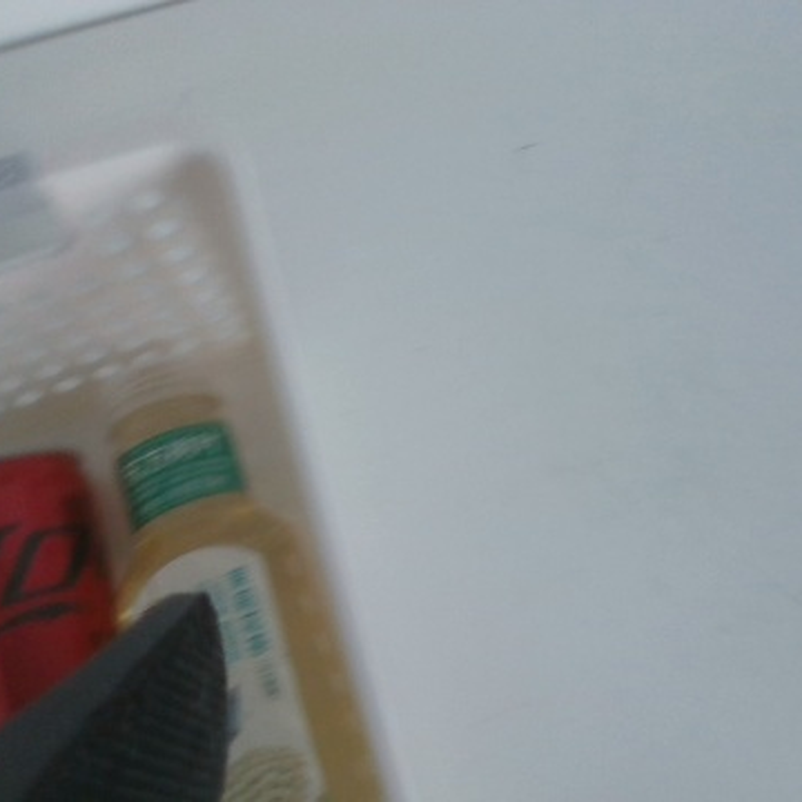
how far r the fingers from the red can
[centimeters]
Approximately 26.7 cm.
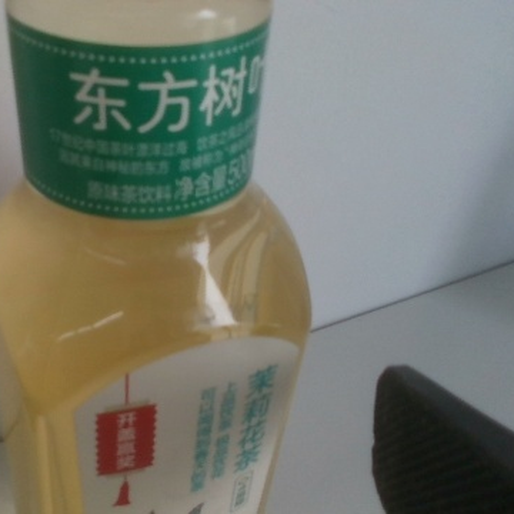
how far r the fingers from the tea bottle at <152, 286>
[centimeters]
Approximately 4.2 cm.
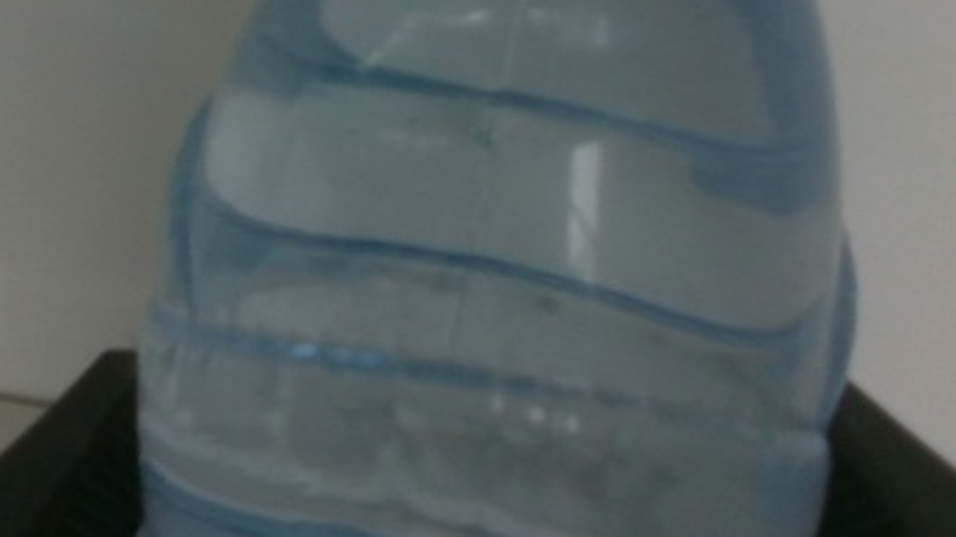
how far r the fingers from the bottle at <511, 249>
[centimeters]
Approximately 9.2 cm.
